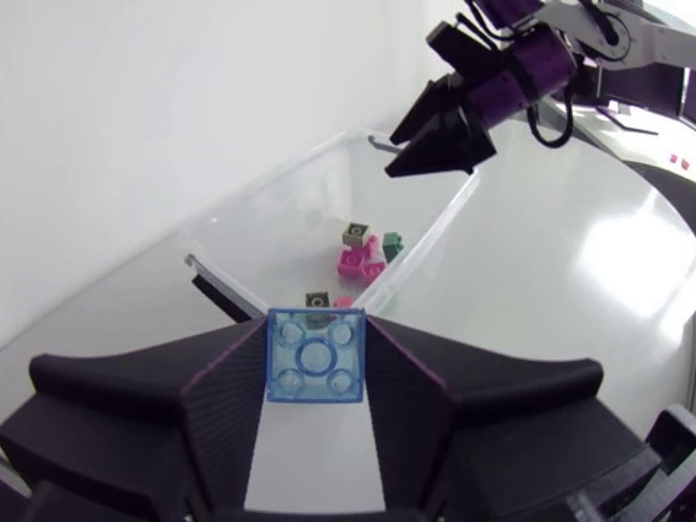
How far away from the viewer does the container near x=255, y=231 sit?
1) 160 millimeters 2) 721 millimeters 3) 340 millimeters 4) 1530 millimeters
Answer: 3
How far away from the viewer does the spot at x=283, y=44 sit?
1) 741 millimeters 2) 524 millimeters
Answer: 2
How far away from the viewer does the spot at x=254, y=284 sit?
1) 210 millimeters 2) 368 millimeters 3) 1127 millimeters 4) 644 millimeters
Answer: 2
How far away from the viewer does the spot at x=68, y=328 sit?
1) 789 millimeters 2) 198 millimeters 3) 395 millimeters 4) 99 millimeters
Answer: 3
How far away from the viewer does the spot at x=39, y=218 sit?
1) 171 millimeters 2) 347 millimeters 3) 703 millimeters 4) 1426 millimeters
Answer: 2
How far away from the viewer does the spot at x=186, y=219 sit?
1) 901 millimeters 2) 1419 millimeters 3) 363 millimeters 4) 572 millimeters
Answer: 4
